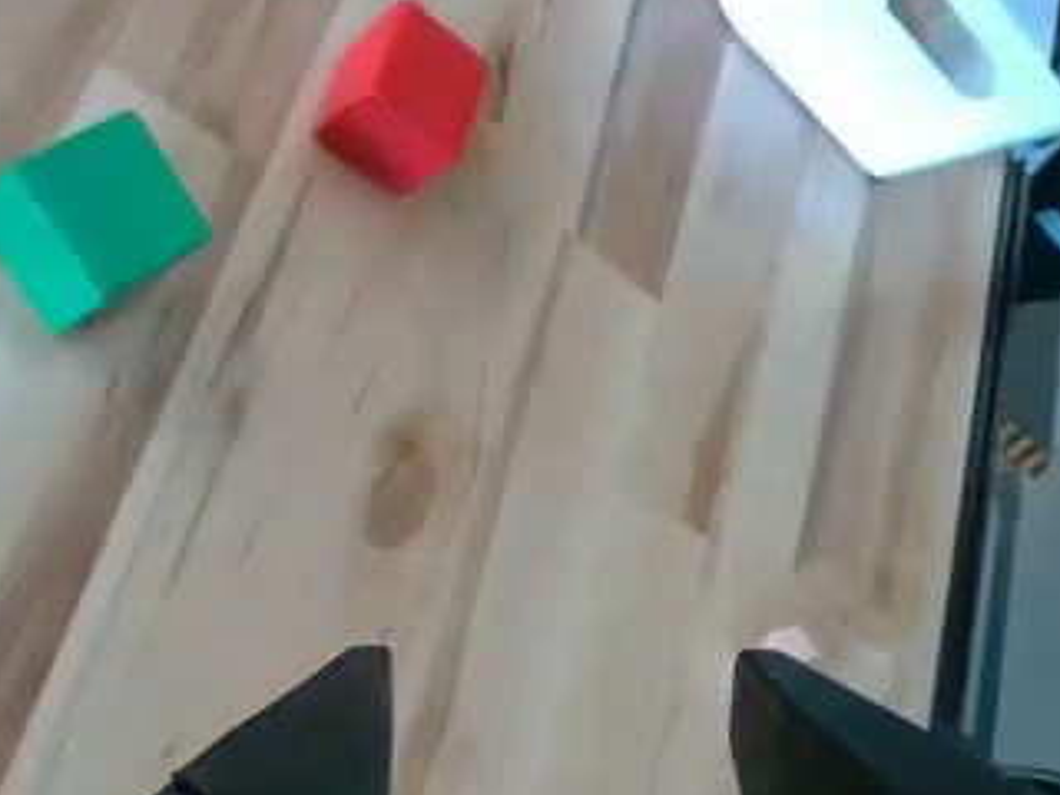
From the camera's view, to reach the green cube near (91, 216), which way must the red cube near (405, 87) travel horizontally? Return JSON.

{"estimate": "left"}

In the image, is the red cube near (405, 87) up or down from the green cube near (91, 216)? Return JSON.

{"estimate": "up"}

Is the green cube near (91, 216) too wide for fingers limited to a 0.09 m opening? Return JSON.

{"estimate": false}

